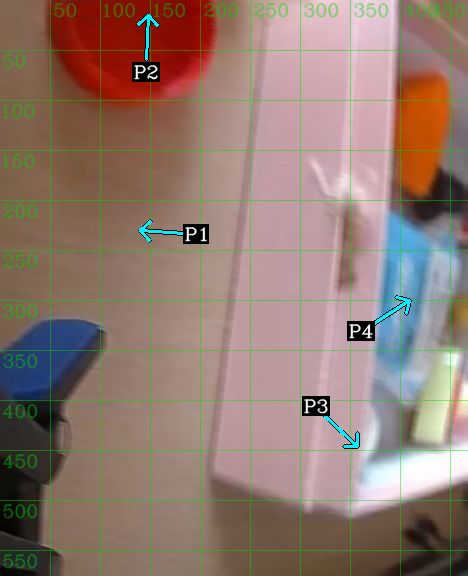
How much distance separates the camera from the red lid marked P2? The estimated depth of the red lid marked P2 from the camera is 206 millimetres.
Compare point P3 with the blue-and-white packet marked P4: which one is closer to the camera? For point P3 versus the blue-and-white packet marked P4, closer to the camera is point P3.
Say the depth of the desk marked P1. In this image, the depth of the desk marked P1 is roughly 215 millimetres.
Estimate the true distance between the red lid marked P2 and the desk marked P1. Straight-line distance, the red lid marked P2 to the desk marked P1: 78 millimetres.
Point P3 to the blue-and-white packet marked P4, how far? The blue-and-white packet marked P4 lies at a distance from point P3 of about 85 millimetres.
